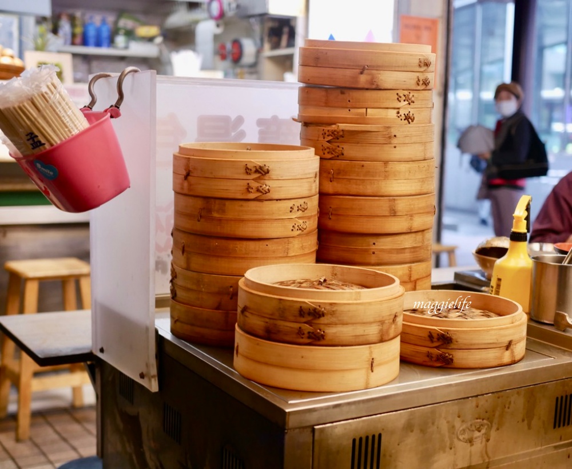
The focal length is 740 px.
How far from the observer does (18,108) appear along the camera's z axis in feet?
4.34

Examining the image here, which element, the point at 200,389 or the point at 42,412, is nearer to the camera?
the point at 200,389

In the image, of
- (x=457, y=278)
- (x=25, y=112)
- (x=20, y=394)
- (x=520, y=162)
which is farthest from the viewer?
(x=520, y=162)

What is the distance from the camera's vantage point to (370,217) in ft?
5.65

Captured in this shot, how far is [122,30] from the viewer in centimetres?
653

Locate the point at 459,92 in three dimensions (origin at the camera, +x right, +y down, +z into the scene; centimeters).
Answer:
(260, -213, 1110)

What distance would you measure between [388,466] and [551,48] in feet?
26.9

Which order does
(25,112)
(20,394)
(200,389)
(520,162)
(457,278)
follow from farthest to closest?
(520,162), (20,394), (457,278), (200,389), (25,112)

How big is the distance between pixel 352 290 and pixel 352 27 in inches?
156

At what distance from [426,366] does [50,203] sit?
3.42 m

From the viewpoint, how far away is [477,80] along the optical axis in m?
10.7

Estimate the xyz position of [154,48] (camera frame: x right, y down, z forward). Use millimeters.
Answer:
(-1174, -1660, 6598)

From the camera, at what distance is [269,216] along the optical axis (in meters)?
1.58

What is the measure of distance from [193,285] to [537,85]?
822 centimetres

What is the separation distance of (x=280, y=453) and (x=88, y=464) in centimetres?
137

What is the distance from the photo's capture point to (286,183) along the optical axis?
158 cm

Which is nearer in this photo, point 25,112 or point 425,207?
point 25,112

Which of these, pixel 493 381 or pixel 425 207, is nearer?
pixel 493 381

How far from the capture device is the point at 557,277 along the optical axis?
1.67 m

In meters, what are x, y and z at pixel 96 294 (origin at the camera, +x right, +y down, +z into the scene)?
(-0.51, 0.16, 1.98)

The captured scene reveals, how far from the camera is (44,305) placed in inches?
177

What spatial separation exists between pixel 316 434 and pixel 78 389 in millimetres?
3340

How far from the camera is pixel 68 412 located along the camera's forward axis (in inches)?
169
